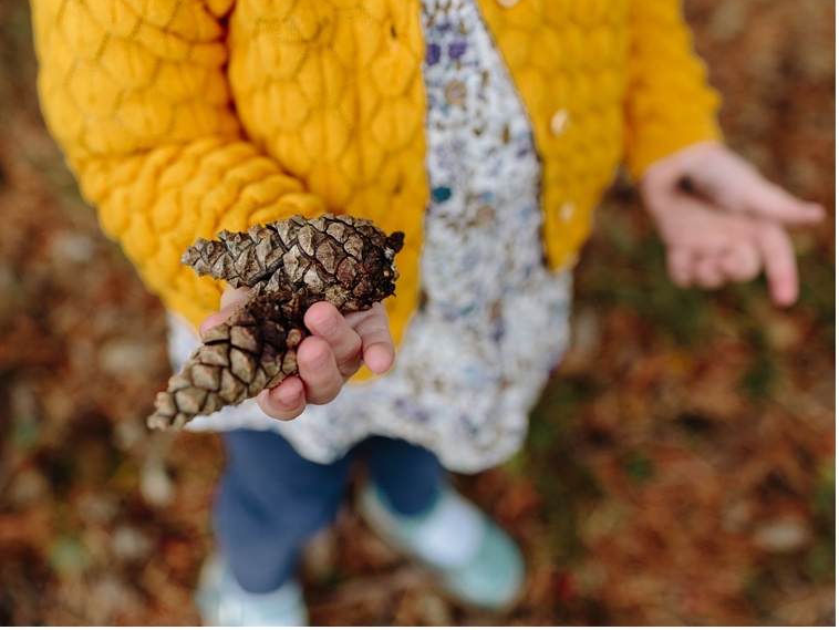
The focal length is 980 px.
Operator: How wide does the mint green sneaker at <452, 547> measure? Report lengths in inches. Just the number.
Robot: 1.9
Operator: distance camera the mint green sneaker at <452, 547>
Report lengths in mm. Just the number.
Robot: 602
